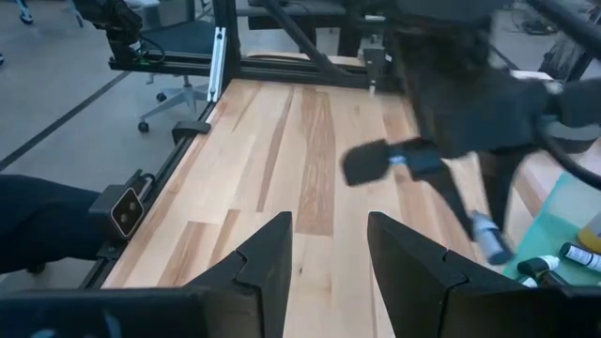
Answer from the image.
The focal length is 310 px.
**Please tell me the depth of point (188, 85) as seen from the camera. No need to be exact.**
Around 85 in.

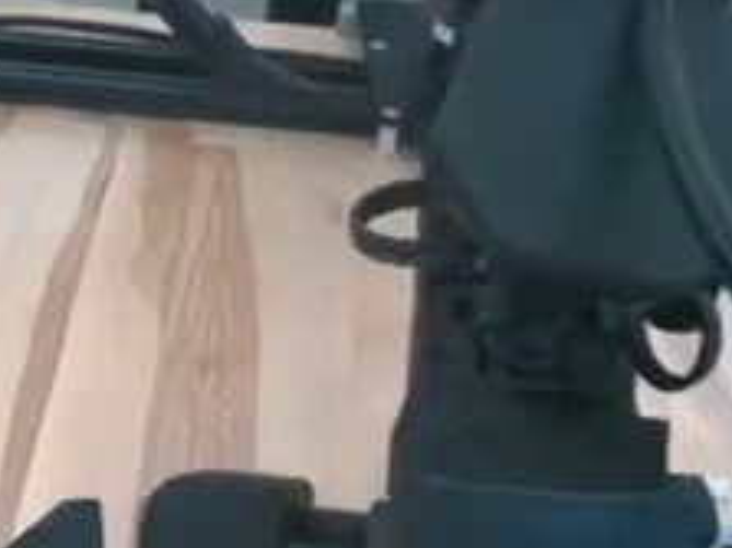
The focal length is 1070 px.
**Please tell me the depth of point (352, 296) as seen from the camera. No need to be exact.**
Around 22 in.

